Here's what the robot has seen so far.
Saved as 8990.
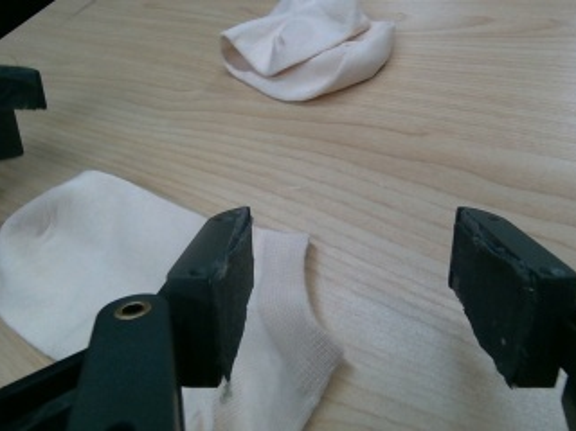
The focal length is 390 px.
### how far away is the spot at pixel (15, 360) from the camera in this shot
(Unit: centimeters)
17.4

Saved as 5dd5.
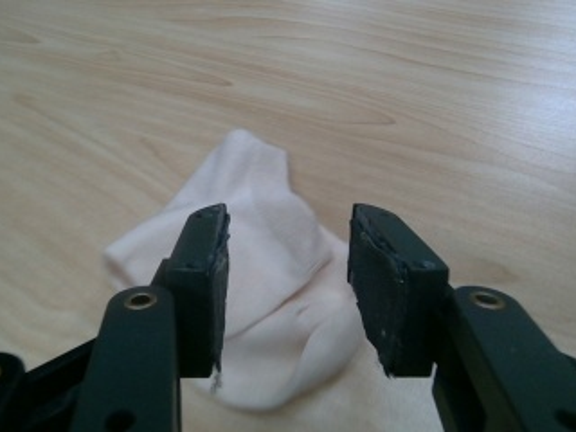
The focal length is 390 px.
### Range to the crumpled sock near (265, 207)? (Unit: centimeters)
16.2

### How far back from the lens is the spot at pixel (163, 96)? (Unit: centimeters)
23.5

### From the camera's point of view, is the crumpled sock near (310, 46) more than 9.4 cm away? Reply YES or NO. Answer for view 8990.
YES

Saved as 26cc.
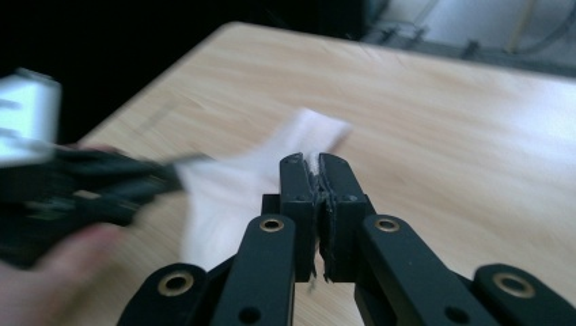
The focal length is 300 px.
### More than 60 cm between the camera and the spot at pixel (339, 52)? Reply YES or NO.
NO

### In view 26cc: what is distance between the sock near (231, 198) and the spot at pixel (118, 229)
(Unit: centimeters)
11.8

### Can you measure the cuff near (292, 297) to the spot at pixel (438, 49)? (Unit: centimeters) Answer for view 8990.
15.9

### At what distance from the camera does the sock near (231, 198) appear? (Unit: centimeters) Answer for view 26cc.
29.2

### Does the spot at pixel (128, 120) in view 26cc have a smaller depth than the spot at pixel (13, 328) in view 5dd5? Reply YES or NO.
NO

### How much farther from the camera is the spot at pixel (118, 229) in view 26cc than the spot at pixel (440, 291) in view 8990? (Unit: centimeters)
5.5

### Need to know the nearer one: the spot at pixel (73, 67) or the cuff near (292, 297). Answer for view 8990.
cuff near (292, 297)

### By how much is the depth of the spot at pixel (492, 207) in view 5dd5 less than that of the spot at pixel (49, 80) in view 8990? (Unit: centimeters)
16.8

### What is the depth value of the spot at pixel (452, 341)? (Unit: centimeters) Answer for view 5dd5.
6.9

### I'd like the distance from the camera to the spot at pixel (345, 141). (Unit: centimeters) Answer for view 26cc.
31.1

